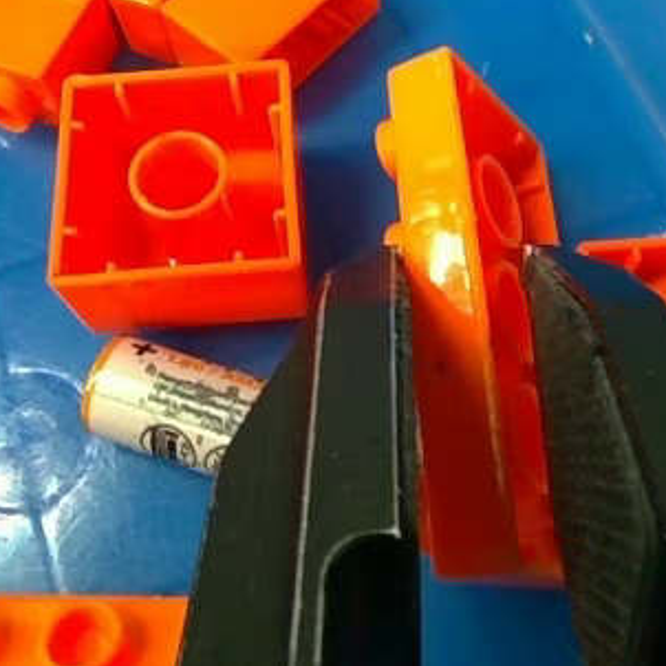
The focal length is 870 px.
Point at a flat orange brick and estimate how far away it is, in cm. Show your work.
Position in the image: (470, 186)
Edges: (457, 57), (496, 578)
Size in the image = sqrt((496 - 457)^2 + (578 - 57)^2) = 522 px
True size: about 6.3 cm
Depth = focal length * true size / size in the image = 870 * 6.3 / 522 = 10.5 cm
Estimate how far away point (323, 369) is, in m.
0.074
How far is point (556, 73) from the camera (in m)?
0.146
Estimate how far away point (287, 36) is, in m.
0.133
